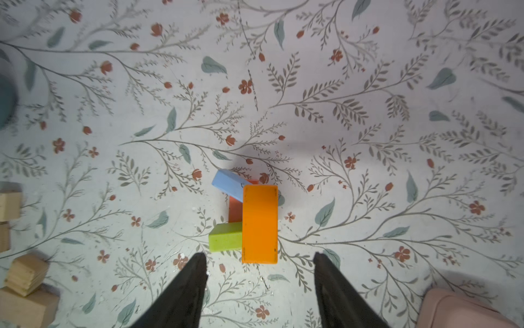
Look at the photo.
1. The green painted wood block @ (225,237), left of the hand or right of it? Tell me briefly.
Should be left.
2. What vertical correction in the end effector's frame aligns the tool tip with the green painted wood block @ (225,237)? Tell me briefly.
Move the gripper 43 millimeters down.
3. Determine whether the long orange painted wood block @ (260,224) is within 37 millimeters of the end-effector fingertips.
No.
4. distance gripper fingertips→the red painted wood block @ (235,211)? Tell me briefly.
I'd put it at 102 millimeters.
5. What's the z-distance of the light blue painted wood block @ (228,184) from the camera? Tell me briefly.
I'd say 165 millimeters.
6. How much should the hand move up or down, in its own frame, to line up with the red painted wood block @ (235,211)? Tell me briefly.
Shift 45 millimeters down.
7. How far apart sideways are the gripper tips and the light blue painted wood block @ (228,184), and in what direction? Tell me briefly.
Should be 27 millimeters to the left.
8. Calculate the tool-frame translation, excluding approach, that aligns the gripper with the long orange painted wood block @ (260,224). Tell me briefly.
It's 1 millimeter to the right and 23 millimeters down.
